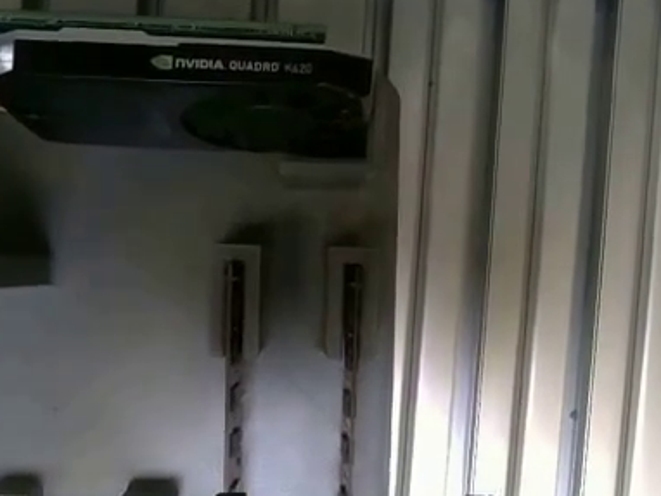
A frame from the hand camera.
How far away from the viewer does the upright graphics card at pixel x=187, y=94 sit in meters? 0.163
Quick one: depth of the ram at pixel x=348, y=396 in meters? 0.215
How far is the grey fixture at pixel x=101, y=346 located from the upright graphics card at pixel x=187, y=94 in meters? 0.103
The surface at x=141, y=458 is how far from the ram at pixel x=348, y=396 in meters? 0.075
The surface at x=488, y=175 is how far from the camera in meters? 0.238
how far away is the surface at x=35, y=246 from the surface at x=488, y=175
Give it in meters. 0.155
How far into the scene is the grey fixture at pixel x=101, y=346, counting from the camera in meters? 0.225
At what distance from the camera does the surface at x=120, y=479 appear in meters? 0.225
